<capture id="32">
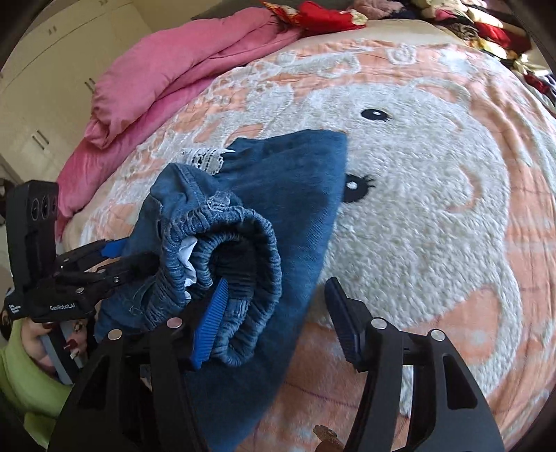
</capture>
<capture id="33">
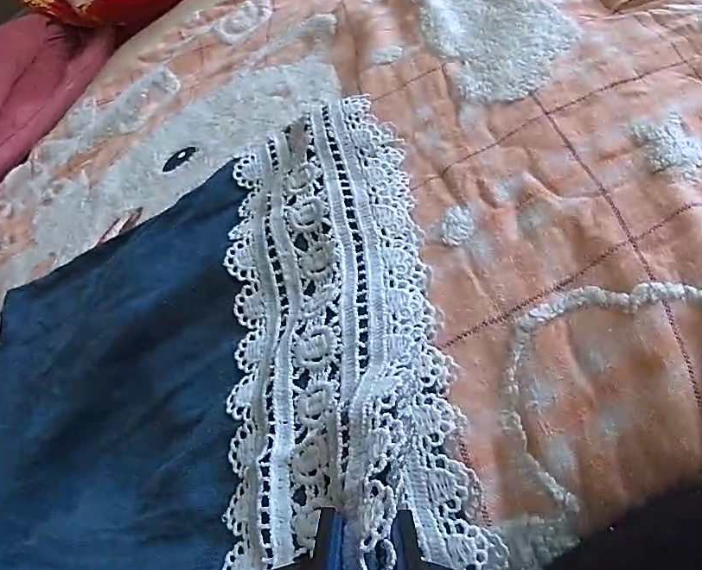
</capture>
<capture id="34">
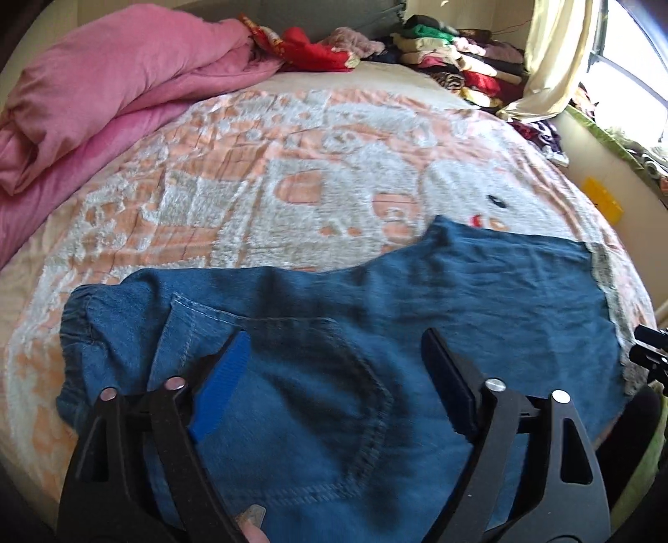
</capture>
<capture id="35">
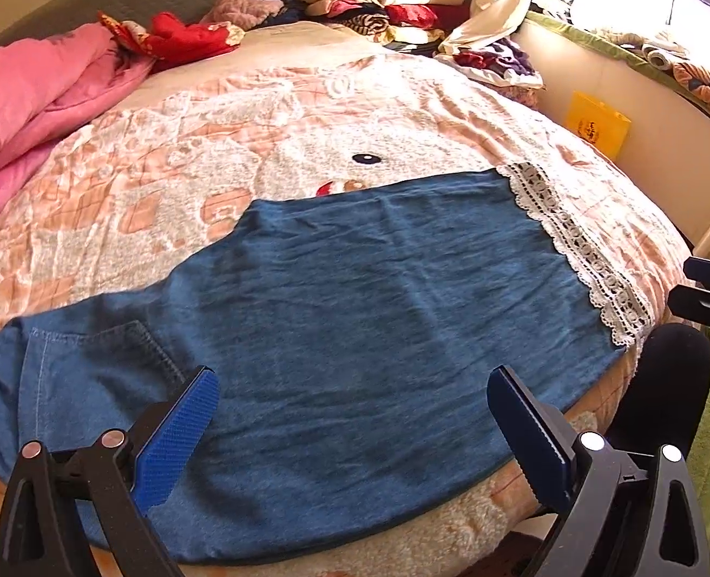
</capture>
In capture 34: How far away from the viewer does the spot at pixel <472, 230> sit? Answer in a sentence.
Looking through the camera, the spot at pixel <472, 230> is about 20.0 cm away.
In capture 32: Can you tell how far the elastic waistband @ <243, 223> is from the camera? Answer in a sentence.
Relative to the camera, the elastic waistband @ <243, 223> sits at a depth of 9.3 cm.
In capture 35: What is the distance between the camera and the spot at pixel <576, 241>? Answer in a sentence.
Measured from the camera, the spot at pixel <576, 241> is 25.1 cm away.
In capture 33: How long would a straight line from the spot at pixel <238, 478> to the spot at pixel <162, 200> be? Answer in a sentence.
Going straight from the spot at pixel <238, 478> to the spot at pixel <162, 200> covers 22.2 cm.
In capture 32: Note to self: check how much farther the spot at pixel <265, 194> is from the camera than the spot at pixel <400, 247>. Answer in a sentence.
Along the optical axis, the spot at pixel <265, 194> is offset behind the spot at pixel <400, 247> by 2.2 cm.
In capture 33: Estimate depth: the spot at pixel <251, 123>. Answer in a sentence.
The z-distance from the camera to the spot at pixel <251, 123> is 33.2 cm.
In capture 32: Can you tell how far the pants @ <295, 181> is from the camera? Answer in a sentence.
The image puts the pants @ <295, 181> at a depth of 12.6 cm.
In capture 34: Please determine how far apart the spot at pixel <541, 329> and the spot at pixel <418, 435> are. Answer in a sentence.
The spot at pixel <541, 329> and the spot at pixel <418, 435> are 13.0 cm apart.
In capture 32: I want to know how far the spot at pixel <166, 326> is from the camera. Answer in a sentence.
The image puts the spot at pixel <166, 326> at a depth of 6.9 cm.
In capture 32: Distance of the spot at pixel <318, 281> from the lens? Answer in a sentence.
The spot at pixel <318, 281> has a depth from the camera of 11.8 cm.
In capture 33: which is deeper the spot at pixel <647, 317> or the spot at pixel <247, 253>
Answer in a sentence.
Seen from the camera, of the spot at pixel <647, 317> and the spot at pixel <247, 253> the further one is the spot at pixel <247, 253>.
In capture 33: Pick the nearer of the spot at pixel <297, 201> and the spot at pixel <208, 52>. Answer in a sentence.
Between the spot at pixel <297, 201> and the spot at pixel <208, 52>, the one that comes first in depth is the spot at pixel <297, 201>.
